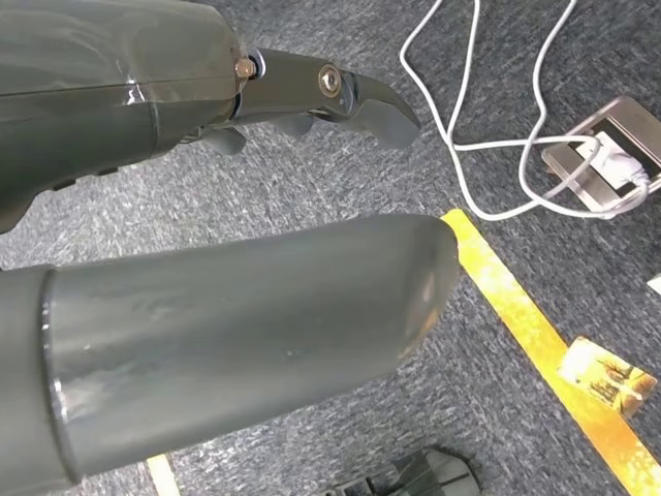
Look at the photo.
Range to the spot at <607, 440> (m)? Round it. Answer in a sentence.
The spot at <607, 440> is at a depth of 0.53 m.
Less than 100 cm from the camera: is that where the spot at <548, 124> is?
yes
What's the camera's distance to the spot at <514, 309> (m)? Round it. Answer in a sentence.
The spot at <514, 309> is at a depth of 0.58 m.
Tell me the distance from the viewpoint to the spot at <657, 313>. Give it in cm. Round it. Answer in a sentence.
The spot at <657, 313> has a depth from the camera of 53 cm.
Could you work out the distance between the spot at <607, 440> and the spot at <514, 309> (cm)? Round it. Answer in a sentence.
The straight-line distance between the spot at <607, 440> and the spot at <514, 309> is 17 cm.
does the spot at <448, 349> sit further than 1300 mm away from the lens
no
